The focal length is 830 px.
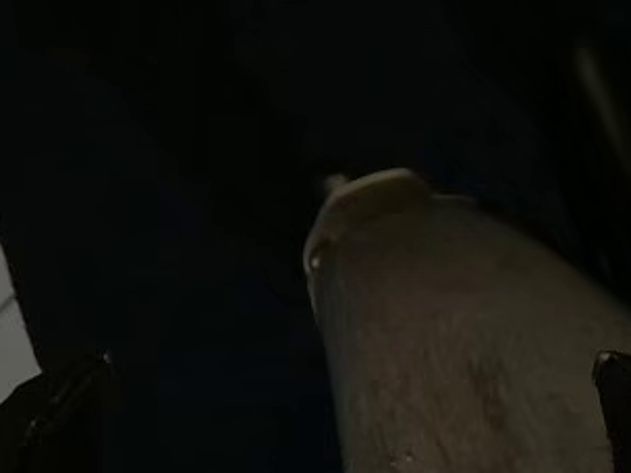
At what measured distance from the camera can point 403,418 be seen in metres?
0.135

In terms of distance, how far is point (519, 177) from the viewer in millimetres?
572

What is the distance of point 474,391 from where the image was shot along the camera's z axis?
13.0 centimetres

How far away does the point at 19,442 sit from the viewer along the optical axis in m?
0.081

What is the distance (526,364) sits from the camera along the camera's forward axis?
0.133m

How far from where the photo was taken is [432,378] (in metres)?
0.138

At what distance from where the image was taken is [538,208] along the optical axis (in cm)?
57.4

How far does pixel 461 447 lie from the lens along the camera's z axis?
0.399ft

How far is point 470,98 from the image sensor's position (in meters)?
0.571
